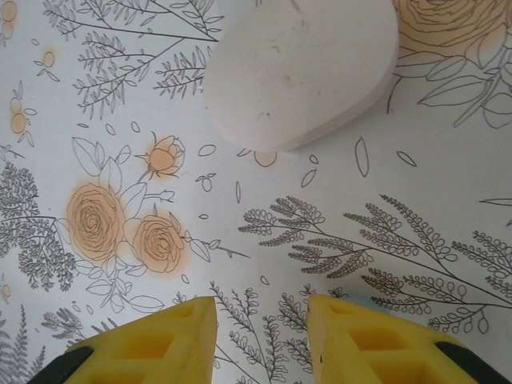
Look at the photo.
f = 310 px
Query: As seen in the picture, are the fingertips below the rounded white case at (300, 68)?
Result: yes
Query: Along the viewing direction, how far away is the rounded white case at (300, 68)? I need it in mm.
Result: 86
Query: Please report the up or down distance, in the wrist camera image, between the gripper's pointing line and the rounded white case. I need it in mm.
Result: 66 up
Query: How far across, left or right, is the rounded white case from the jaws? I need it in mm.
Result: 11 to the right
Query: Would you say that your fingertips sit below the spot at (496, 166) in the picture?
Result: yes
